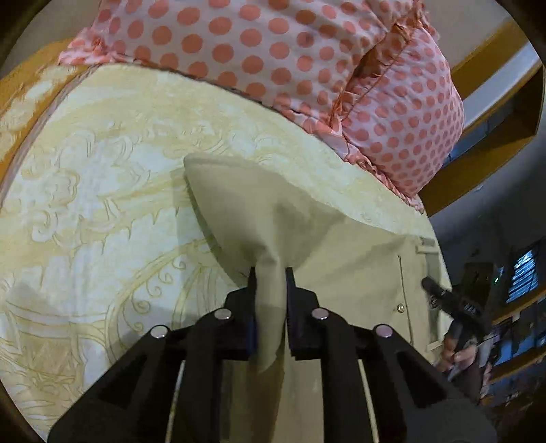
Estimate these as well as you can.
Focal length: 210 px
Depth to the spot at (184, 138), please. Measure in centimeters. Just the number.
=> 15.9
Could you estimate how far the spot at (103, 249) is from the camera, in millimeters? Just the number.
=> 89
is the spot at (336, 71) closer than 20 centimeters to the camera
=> nope
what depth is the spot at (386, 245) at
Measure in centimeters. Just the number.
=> 21.8
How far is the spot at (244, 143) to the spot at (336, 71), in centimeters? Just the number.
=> 22.0
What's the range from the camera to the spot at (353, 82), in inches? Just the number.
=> 13.8
